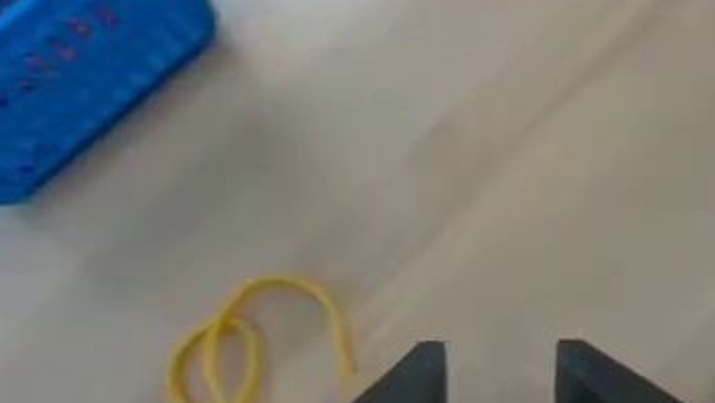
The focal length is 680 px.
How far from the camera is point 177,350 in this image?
0.187m

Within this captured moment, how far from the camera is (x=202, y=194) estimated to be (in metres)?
0.205

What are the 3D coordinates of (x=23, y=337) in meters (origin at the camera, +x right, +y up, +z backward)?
(-0.095, -0.040, -0.204)

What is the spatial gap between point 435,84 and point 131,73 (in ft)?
0.295

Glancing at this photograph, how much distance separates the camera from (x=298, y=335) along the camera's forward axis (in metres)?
0.180

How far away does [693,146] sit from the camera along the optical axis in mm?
167

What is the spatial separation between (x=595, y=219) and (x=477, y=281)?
0.035m

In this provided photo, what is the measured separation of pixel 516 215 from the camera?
17.5 cm

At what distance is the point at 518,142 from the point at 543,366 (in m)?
0.062

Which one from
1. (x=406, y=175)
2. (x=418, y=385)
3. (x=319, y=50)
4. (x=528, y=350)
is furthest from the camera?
(x=319, y=50)

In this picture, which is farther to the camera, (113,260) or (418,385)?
(113,260)

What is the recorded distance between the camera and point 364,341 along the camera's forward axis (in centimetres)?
17.4

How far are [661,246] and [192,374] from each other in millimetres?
128

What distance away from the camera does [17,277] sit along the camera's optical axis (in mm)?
213

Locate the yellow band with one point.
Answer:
(250, 366)

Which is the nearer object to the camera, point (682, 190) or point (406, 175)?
point (682, 190)

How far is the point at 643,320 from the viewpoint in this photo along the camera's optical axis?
0.155 meters

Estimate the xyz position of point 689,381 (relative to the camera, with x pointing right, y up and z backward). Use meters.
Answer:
(0.078, -0.042, -0.147)
